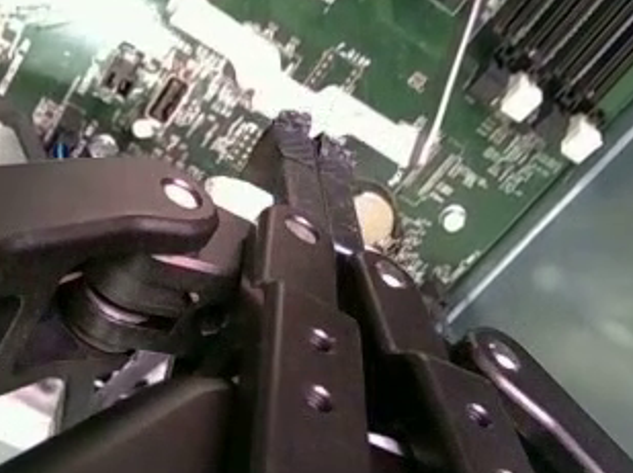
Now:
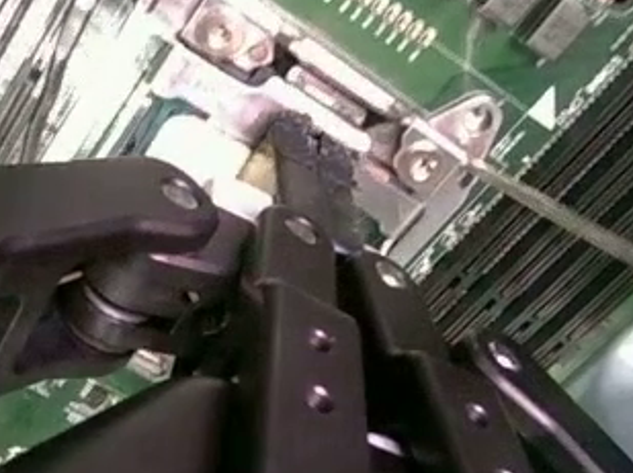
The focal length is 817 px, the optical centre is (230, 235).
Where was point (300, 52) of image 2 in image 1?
out of view
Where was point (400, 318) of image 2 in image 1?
on the gripper
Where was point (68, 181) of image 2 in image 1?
on the gripper
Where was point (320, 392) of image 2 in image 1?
on the gripper
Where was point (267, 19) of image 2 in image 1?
out of view
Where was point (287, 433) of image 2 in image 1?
on the gripper
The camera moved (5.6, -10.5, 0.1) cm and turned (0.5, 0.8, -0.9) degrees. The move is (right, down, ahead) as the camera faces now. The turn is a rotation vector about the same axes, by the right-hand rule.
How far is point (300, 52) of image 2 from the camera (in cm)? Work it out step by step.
Same point in image 1: out of view, so can't triangulate
Depth by eye ≈ 14.5 cm
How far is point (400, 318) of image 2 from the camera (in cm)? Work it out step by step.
Same point in image 1: it moves with the camera, so can't triangulate
Depth by eye ≈ 11.5 cm
